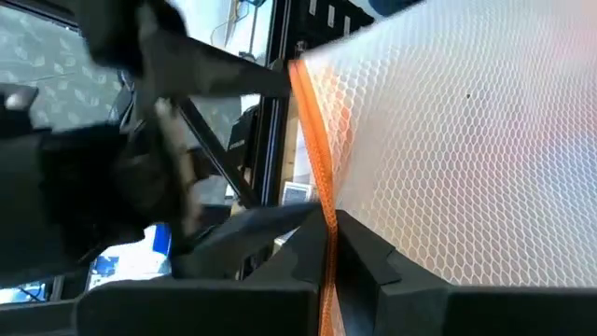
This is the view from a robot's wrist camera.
In camera coordinates, the spot at pixel (62, 99) has a depth of 1.51 m.
In camera coordinates, the spot at pixel (139, 72) has a depth of 0.16 m.
In camera coordinates, the spot at pixel (128, 160) has a depth of 0.14 m.
In camera coordinates, the spot at pixel (196, 13) has a depth of 2.52 m.
In camera coordinates, the spot at pixel (25, 64) has a depth of 1.42 m.
In camera coordinates, the spot at pixel (67, 102) has a depth of 1.53 m.
